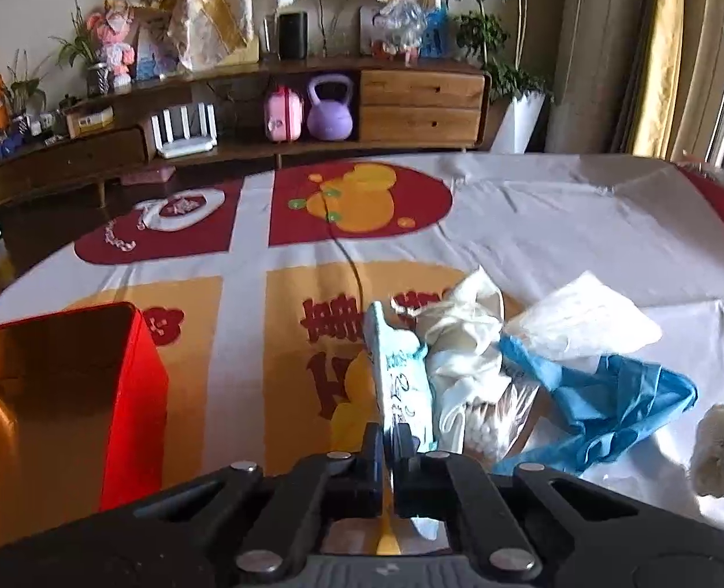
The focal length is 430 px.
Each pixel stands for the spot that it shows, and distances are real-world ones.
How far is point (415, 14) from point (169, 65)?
1.016 m

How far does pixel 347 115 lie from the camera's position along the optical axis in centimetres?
157.8

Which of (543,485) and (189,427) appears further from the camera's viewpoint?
(189,427)

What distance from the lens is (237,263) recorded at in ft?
1.282

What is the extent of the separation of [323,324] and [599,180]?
519 millimetres

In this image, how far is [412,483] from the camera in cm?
9.2

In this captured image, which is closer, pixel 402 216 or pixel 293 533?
pixel 293 533

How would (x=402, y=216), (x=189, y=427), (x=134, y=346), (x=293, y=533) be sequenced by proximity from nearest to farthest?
(x=293, y=533), (x=134, y=346), (x=189, y=427), (x=402, y=216)

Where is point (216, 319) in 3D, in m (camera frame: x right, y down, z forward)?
(-0.115, 0.019, 0.329)

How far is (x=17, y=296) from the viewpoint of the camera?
0.358 meters

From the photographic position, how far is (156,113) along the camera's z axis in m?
1.521

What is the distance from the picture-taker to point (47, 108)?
150.9 centimetres

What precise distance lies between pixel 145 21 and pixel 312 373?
1879 millimetres

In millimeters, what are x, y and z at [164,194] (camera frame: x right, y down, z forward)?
(-831, -428, 1666)

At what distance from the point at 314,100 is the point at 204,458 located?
1.571 metres

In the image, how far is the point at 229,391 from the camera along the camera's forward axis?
0.272 m

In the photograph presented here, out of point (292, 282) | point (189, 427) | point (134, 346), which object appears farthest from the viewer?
point (292, 282)

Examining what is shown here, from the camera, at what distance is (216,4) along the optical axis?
136.9cm

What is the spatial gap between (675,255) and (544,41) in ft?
5.355

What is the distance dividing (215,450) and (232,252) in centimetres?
21.8

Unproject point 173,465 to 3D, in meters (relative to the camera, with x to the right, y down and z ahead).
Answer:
(-0.114, 0.099, 0.226)

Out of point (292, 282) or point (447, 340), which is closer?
point (447, 340)

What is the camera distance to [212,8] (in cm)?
137.3
